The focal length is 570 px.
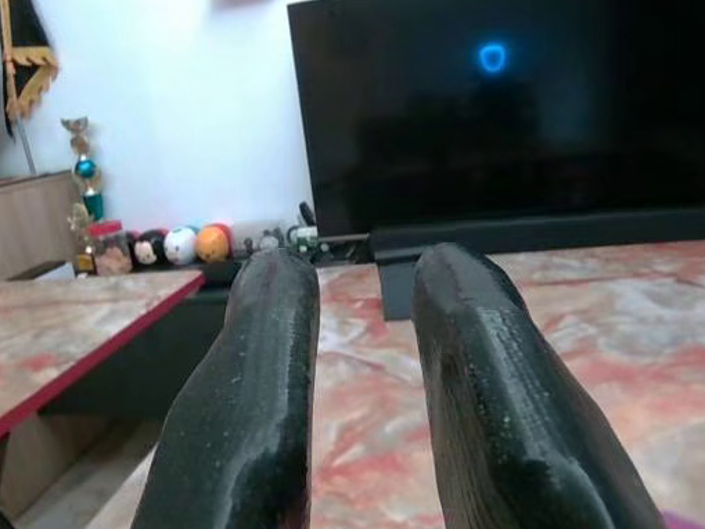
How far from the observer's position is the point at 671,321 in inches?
22.67

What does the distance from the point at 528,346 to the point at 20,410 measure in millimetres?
667

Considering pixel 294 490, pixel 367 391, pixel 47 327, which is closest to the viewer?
pixel 294 490

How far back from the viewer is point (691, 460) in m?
0.379

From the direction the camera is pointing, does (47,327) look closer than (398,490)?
No

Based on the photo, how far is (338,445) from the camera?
0.445 meters

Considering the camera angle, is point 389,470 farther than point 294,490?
Yes

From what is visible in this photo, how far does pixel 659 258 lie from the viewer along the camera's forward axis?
76.4 cm

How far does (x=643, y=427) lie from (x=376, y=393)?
213 mm

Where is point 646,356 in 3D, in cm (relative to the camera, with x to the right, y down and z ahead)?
(26.3, 8.2, 51.6)

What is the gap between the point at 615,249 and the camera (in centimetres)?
82.7

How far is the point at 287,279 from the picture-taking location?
89 mm

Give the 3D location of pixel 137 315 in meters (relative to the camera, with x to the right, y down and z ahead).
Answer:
(-0.324, 0.076, 0.829)

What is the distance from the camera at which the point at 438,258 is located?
0.099 meters

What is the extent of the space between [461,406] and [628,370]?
0.489m

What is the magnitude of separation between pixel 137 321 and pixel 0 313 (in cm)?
31.4

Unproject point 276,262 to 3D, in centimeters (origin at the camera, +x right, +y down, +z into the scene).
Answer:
(-1.3, 0.0, 9.5)

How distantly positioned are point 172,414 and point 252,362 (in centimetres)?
1.1

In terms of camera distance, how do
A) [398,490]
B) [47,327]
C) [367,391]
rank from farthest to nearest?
1. [47,327]
2. [367,391]
3. [398,490]

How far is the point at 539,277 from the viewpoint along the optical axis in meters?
0.753

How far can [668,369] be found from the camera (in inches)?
19.32

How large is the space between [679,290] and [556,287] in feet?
0.432

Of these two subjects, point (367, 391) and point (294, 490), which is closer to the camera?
point (294, 490)
